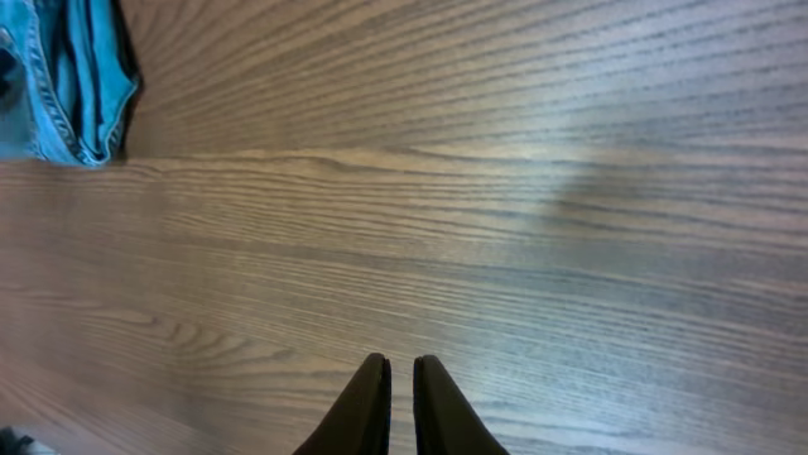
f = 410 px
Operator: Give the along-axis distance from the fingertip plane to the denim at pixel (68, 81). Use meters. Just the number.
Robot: 0.315
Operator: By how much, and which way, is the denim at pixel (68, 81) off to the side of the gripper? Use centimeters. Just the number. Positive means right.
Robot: -30.3
